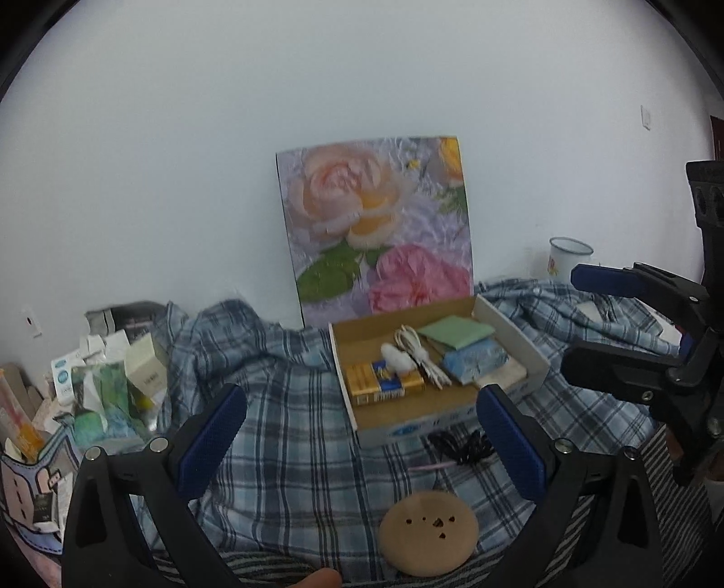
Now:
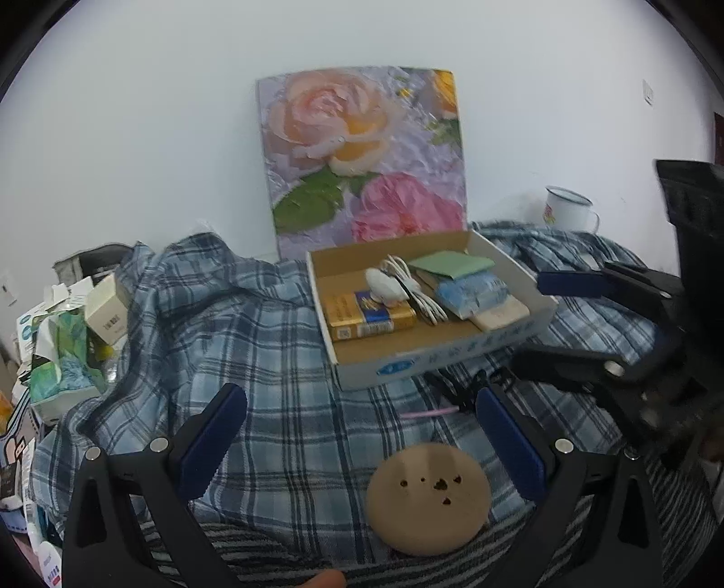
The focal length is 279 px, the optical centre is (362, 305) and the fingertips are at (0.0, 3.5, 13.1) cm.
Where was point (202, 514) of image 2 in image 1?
[243, 544]
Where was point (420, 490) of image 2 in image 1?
[422, 526]
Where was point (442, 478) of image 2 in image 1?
[440, 517]
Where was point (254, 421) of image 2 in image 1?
[288, 472]
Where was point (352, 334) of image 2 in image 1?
[370, 400]
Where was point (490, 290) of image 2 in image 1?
[490, 357]
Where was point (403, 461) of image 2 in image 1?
[409, 504]
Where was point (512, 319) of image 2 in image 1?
[509, 381]
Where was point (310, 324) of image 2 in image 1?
[333, 388]
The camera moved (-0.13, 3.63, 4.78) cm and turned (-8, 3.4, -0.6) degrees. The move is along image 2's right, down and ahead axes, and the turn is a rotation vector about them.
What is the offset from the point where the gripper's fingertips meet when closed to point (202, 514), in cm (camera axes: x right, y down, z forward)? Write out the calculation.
Same point in image 1: (243, 544)
Lens distortion: too large to triangulate
Depth ≈ 13.1 cm
Right of the camera ≈ -11.4 cm
Down from the camera ≈ 15.0 cm
Offset = (right, down, depth) − fingertips = (-11.4, 15.0, 13.1) − (0.0, 3.5, 13.1) = (-11.4, 11.5, 0.0) cm
Between the fingers? no
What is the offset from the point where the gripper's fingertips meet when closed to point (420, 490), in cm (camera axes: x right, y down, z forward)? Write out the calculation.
Same point in image 1: (422, 526)
Lens distortion: too large to triangulate
Depth ≈ 14.4 cm
Right of the camera ≈ 3.7 cm
Down from the camera ≈ 11.6 cm
Offset = (right, down, depth) − fingertips = (3.7, 11.6, 14.4) − (0.0, 3.5, 13.1) = (3.7, 8.1, 1.3) cm
Between the fingers? no
